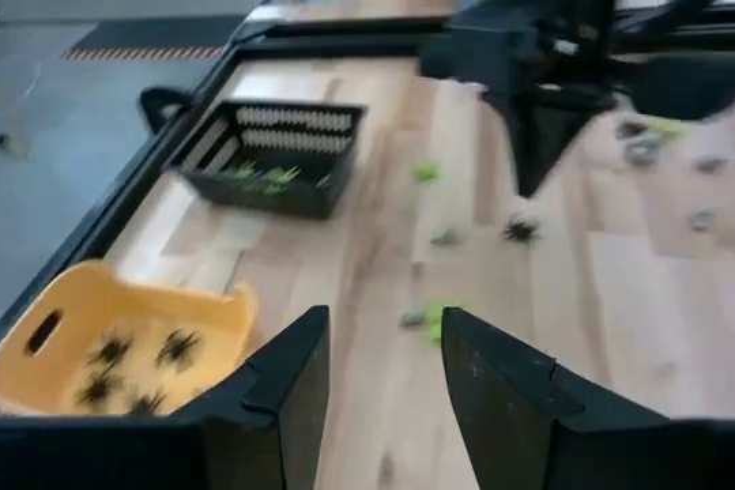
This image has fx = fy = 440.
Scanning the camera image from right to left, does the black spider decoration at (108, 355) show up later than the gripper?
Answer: yes
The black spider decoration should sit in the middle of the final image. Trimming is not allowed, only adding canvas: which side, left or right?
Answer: left
